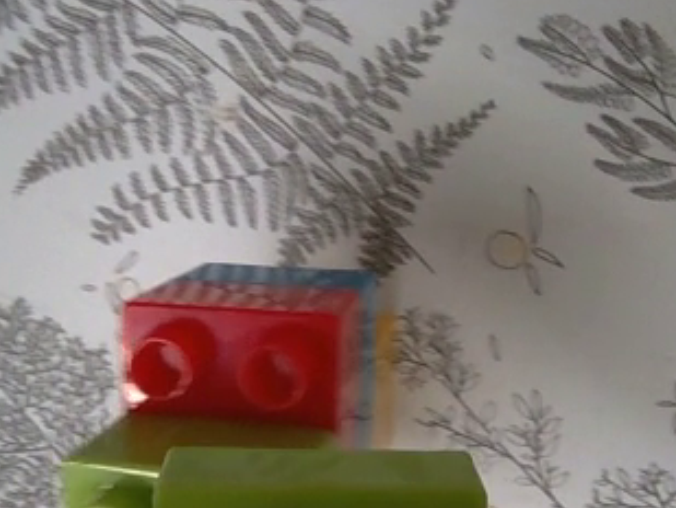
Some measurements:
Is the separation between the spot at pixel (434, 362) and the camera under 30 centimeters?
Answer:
Yep.
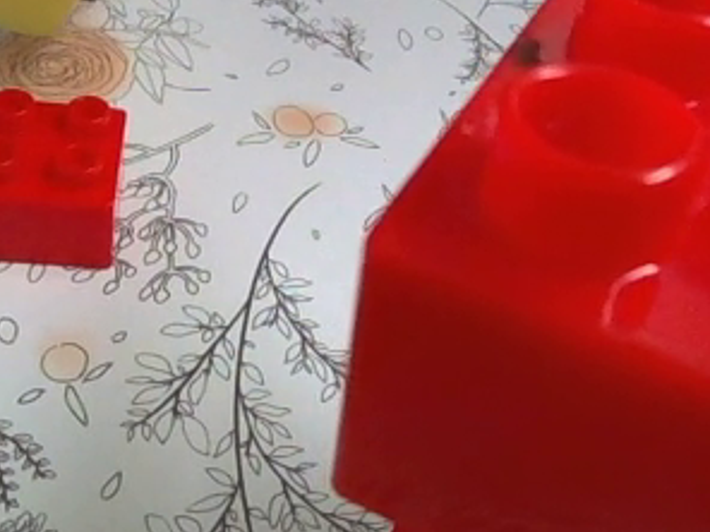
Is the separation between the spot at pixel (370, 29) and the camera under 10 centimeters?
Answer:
Nope.
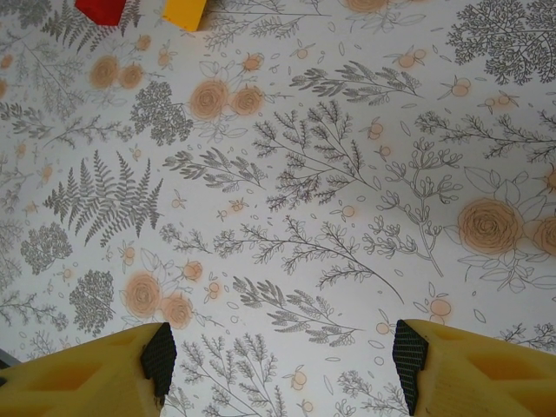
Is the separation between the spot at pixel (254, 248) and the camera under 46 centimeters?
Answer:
Yep.
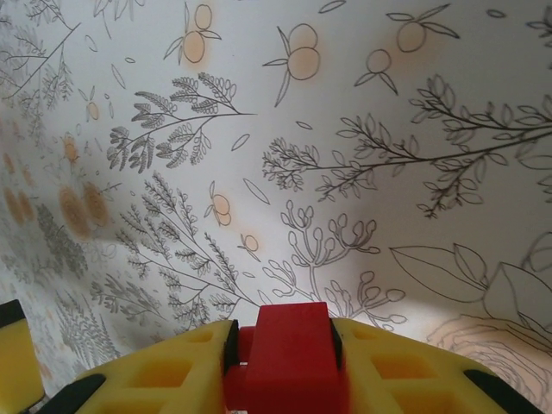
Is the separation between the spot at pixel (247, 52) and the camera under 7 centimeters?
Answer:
Nope.
